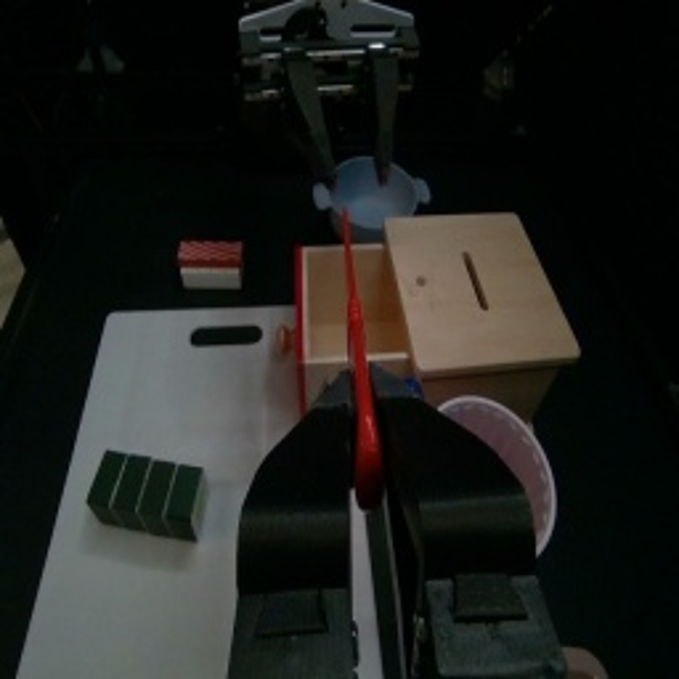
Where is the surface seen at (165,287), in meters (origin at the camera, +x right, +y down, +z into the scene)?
(-0.200, -0.045, 0.468)

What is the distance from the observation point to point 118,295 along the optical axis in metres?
0.46

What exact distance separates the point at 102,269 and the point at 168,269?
0.245 ft

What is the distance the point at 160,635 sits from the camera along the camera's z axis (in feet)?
1.01

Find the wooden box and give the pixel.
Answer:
(478, 293)

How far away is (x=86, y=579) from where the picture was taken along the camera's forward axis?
0.32m

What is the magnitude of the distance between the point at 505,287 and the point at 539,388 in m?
0.07

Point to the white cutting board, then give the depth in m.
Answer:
[189, 399], 0.404 m

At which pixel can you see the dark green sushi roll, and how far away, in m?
(147,497), 0.322 m

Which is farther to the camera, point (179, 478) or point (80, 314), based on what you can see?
point (80, 314)

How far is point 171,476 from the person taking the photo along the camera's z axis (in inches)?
13.08

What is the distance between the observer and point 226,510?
356mm

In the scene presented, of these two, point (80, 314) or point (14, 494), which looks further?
point (80, 314)

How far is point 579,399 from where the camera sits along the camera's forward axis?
441mm

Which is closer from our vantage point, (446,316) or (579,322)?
(446,316)

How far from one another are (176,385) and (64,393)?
0.10 meters

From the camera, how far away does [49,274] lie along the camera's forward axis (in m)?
0.47

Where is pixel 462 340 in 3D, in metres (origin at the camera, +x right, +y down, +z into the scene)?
(0.100, 0.000, 0.343)

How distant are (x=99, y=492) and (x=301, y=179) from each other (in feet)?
1.27

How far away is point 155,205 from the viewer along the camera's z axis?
53.2 cm
